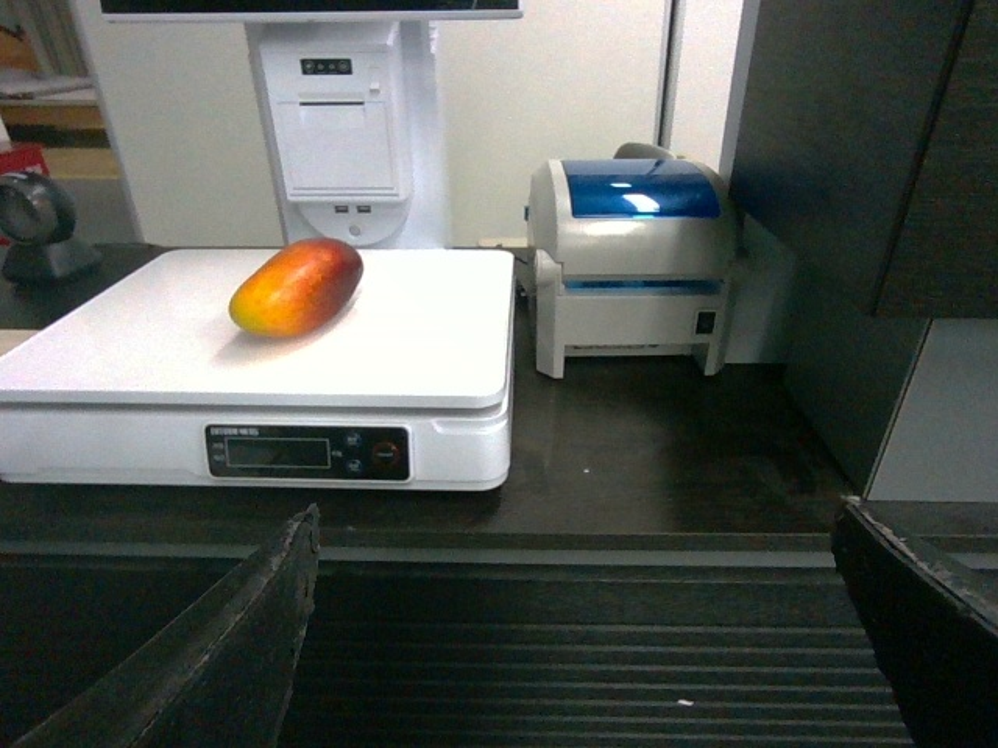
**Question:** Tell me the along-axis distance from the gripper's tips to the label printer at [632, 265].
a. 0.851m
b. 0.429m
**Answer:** b

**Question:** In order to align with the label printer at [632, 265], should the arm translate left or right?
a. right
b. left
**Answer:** a

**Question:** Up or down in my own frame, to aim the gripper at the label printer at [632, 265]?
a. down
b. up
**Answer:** a

